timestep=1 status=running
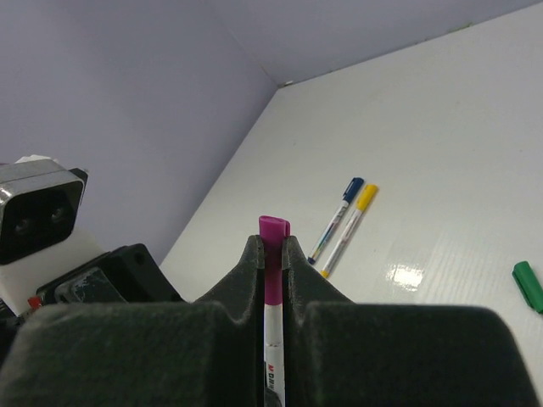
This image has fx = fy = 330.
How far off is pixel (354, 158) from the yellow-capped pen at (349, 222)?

13.0 cm

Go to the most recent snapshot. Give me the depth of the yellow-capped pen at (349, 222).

42.9 cm

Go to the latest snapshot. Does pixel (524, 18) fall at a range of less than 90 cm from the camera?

yes

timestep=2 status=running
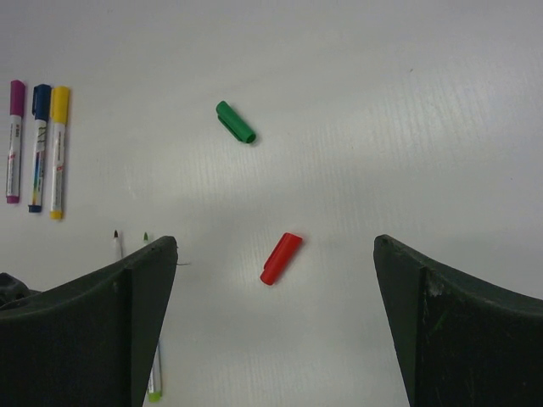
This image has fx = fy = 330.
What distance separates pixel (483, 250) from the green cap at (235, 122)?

19.4 cm

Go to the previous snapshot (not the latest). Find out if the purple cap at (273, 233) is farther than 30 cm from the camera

no

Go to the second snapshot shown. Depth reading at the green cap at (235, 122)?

26.3 cm

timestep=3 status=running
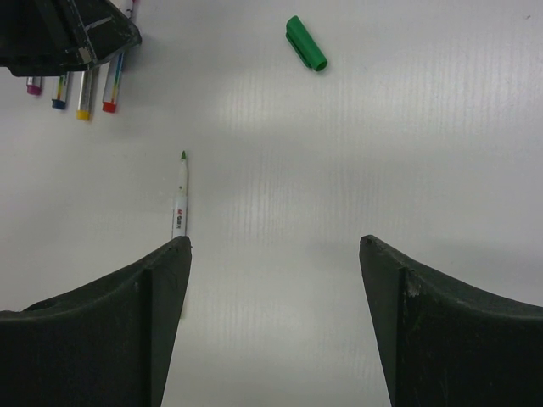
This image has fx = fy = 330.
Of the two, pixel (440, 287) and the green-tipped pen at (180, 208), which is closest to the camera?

pixel (440, 287)

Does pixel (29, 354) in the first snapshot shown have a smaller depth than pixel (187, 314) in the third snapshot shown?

yes

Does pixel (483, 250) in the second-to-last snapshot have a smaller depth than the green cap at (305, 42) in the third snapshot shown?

yes

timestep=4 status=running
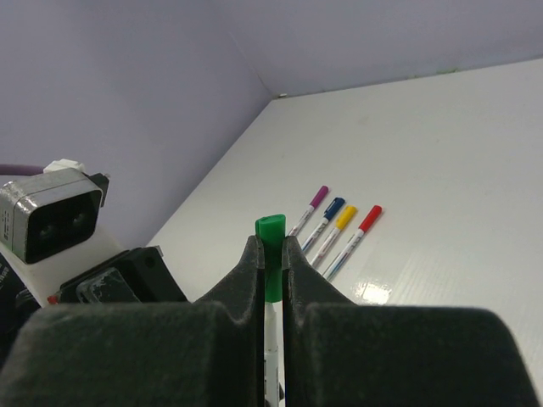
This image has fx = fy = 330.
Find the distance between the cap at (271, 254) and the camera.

12.6 cm

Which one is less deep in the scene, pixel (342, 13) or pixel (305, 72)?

pixel (342, 13)

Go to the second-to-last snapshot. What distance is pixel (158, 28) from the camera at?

28.4 cm

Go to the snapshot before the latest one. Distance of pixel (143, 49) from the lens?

28.7 cm

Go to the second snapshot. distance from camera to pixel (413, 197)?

21.8 cm

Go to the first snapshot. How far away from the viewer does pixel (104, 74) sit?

69.2 cm

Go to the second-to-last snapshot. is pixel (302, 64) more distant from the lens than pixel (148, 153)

no

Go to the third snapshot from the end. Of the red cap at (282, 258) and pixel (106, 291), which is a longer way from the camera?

the red cap at (282, 258)

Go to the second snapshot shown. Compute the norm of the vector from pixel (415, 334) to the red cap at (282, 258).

13.7 cm

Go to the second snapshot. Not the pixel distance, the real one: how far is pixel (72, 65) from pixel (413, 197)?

37.0 cm

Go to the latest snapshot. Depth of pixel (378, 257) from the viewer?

40.6 cm

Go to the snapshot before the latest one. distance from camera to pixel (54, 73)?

22.6 cm

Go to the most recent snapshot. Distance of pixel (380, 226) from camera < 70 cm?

yes

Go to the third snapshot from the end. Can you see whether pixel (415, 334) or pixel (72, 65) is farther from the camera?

pixel (72, 65)

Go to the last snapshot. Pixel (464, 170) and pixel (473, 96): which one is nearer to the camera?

pixel (464, 170)

